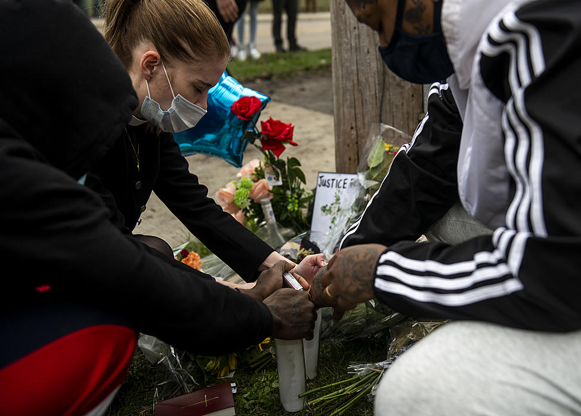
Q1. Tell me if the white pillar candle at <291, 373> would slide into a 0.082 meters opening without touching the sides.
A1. Yes.

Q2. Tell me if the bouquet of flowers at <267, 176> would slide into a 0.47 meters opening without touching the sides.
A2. Yes.

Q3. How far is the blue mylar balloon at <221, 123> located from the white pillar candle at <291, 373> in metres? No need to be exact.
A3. About 0.9 meters.

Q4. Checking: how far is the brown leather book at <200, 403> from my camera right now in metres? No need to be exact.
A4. About 1.7 meters.

